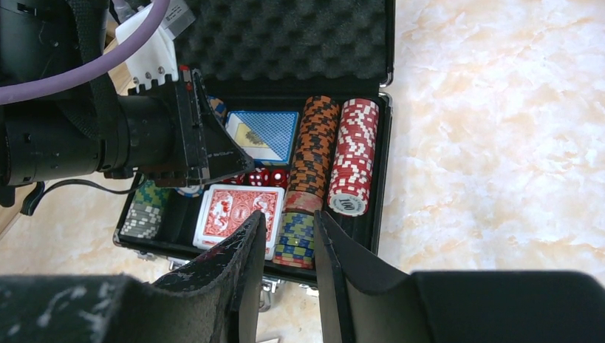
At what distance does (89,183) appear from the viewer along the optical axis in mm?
441

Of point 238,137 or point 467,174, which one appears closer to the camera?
point 467,174

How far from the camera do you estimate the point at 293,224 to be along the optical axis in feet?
0.99

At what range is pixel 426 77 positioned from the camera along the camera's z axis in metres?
0.38

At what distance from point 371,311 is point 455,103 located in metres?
0.36

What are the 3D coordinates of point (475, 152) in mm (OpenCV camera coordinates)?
(178, -19, 329)

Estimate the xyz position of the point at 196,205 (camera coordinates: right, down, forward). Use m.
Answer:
(-0.127, 0.041, 0.383)

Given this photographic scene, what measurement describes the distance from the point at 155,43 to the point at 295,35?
5.43 inches

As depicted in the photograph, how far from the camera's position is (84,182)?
1.442ft

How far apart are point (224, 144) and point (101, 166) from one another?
0.367 feet

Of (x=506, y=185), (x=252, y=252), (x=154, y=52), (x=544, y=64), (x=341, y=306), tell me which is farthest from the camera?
(x=544, y=64)

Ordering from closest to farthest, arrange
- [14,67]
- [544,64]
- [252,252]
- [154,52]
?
[252,252] → [14,67] → [154,52] → [544,64]

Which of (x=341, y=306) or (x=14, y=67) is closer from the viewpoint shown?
(x=341, y=306)

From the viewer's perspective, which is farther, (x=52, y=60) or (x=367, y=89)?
(x=367, y=89)

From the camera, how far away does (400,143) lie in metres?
0.35

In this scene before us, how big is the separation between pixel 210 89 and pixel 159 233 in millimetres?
187

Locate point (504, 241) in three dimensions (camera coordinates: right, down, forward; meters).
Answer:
(0.186, 0.064, 0.292)

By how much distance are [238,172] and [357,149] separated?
0.393 ft

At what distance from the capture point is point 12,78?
161 mm

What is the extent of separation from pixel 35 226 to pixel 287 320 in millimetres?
403

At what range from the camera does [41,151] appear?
0.18 m

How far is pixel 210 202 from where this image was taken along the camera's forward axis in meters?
0.35

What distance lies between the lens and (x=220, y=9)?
32.0cm
